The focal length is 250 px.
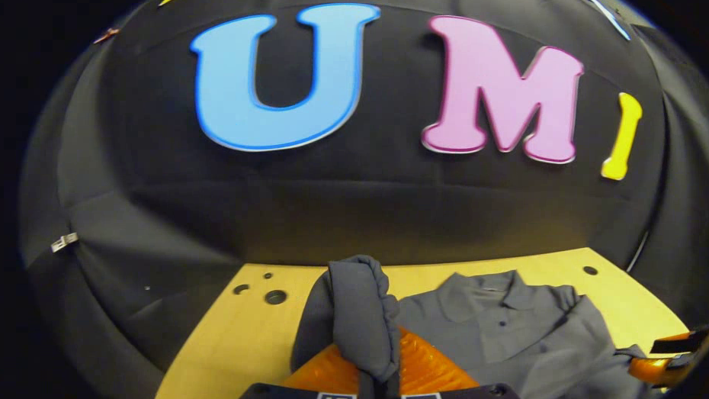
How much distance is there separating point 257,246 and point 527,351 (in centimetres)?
61.4

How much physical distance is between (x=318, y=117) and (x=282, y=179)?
0.15 meters

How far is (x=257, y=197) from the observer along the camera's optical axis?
0.46 m

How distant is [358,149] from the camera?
40.9 cm

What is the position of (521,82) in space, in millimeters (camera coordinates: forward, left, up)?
(326, -296, 260)

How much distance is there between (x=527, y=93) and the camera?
33.3 cm

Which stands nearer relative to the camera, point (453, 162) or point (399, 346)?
point (399, 346)

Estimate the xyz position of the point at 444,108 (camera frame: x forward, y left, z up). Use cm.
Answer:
(36.7, -14.5, 17.8)

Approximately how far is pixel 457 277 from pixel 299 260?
1.238 feet

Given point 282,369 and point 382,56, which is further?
point 382,56

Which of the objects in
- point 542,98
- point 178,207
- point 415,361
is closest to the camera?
point 415,361

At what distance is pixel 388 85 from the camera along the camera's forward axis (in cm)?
35.6

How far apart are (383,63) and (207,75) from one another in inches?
12.08

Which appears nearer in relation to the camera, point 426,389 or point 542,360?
point 426,389

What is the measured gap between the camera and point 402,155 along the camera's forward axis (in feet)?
1.35

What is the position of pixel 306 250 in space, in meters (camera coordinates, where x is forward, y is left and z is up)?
(0.544, 0.112, -0.131)

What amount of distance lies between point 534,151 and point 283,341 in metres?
0.62

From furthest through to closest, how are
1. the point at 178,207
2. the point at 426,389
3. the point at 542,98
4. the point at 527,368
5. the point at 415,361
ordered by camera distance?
the point at 178,207
the point at 542,98
the point at 527,368
the point at 415,361
the point at 426,389

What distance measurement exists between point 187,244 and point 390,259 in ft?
1.72

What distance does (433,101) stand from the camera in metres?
0.37

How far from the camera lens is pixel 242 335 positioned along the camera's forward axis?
34.2cm

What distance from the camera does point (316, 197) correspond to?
1.514 feet

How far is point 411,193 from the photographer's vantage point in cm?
44.9
